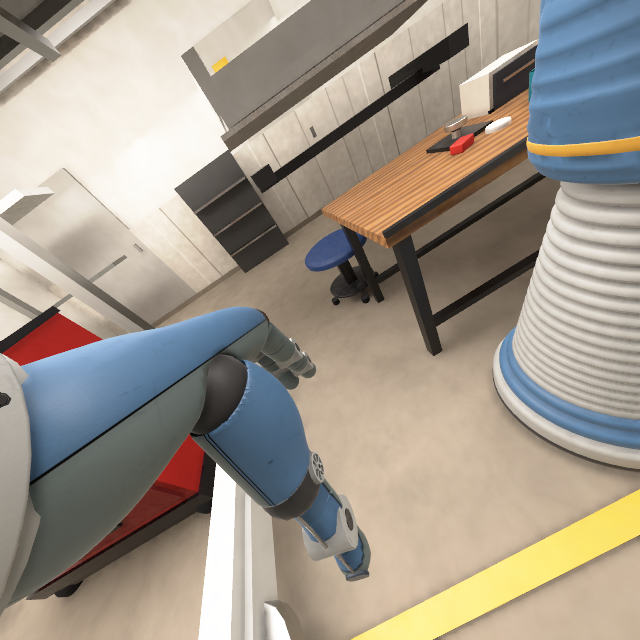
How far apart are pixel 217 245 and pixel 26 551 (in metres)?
4.893

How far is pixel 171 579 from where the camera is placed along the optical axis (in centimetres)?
119.7

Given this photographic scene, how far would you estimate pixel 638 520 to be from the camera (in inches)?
26.16

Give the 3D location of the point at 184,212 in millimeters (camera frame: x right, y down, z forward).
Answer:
(-2340, -1856, 3910)

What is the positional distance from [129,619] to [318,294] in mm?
2427

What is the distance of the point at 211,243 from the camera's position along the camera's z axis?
14.013 feet

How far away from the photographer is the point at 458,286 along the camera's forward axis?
62.95 inches

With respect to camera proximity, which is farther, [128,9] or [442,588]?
[128,9]

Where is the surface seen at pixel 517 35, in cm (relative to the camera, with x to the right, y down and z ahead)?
(337.3, -485.9, 386.8)

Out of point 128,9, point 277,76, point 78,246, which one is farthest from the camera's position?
point 78,246

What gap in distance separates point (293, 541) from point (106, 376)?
141.1 cm

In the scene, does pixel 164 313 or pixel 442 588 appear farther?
pixel 164 313

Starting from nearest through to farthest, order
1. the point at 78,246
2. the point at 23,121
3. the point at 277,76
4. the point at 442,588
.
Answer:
1. the point at 442,588
2. the point at 277,76
3. the point at 23,121
4. the point at 78,246

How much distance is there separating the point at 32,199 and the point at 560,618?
16.916 ft

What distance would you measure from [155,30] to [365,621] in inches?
222.38

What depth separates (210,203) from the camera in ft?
11.713

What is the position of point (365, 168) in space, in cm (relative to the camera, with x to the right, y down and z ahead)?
(86.5, -288.2, 430.8)

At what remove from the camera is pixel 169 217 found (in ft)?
12.764

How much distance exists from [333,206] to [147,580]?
2381 millimetres

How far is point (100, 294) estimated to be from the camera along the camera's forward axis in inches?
92.69

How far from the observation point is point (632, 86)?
0.922 ft

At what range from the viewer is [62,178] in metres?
3.308

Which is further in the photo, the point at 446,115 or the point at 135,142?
the point at 446,115
